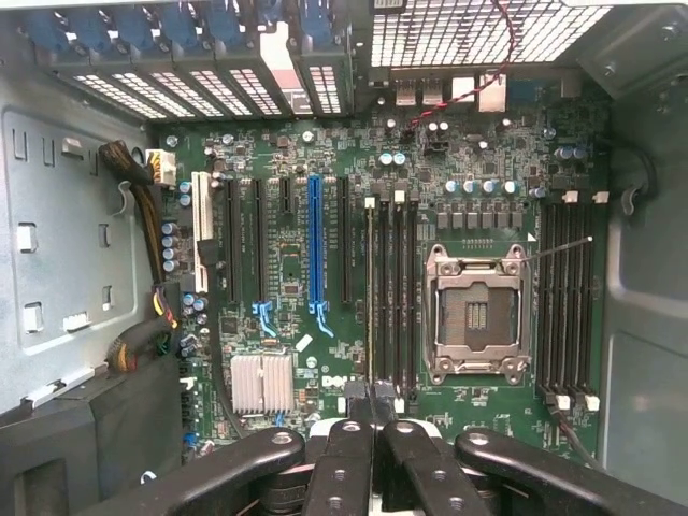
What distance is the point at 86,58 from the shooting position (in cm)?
20.2

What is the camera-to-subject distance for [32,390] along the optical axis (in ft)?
0.657

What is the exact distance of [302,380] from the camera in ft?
1.053

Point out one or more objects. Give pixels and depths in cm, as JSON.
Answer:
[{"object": "processor socket", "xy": [473, 313], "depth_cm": 30.8}]

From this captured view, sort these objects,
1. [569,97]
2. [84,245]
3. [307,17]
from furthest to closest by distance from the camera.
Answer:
1. [569,97]
2. [84,245]
3. [307,17]

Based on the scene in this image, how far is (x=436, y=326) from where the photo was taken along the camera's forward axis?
0.307 metres

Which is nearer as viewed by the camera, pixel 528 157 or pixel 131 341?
pixel 131 341

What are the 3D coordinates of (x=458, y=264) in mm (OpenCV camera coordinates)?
(84, 1, 306)

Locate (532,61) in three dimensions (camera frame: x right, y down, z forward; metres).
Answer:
(0.118, -0.126, 0.261)

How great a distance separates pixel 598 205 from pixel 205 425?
0.335 metres

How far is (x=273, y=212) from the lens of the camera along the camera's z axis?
1.025ft

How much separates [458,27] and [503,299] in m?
0.183

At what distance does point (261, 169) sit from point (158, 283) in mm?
110

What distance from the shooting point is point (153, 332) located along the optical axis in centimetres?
26.0

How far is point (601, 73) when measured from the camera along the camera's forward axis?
23.7 centimetres

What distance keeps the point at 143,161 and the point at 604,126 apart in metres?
0.330

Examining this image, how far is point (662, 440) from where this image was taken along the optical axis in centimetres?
25.1

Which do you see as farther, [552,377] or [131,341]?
[552,377]
